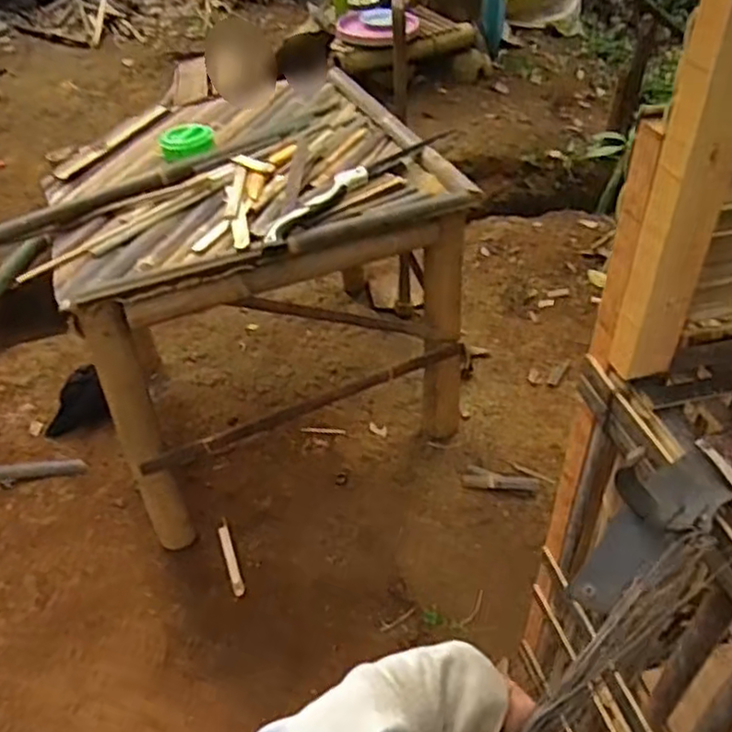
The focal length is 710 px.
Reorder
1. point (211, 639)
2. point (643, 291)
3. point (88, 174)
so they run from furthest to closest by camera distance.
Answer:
point (88, 174)
point (211, 639)
point (643, 291)

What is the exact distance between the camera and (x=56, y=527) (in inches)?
67.22

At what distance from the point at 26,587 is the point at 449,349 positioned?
3.563 feet

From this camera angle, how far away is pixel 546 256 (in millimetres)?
2517

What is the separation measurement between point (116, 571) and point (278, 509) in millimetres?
384

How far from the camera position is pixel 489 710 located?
0.871ft

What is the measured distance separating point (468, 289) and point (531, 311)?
21.7cm

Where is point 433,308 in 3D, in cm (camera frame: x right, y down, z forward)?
(14.9, -12.6, 155.0)

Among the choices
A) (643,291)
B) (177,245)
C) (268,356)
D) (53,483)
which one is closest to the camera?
(643,291)

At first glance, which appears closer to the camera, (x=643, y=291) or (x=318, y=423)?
(x=643, y=291)

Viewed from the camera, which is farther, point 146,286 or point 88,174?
point 88,174

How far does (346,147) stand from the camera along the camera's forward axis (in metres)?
1.580

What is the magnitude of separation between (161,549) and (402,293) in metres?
1.022

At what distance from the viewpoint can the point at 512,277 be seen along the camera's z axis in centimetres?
240.6

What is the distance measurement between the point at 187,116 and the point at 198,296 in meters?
0.847

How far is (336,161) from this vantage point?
152.4 centimetres

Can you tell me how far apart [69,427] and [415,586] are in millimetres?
1097

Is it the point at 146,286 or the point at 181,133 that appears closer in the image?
the point at 146,286

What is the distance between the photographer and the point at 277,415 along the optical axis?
4.905 feet

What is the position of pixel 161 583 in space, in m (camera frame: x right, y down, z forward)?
(-0.449, 0.477, 1.554)

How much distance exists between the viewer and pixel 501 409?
185.1 centimetres

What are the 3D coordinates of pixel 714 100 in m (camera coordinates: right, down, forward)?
(0.264, -0.202, 0.536)

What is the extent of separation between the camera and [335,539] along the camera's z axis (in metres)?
1.602
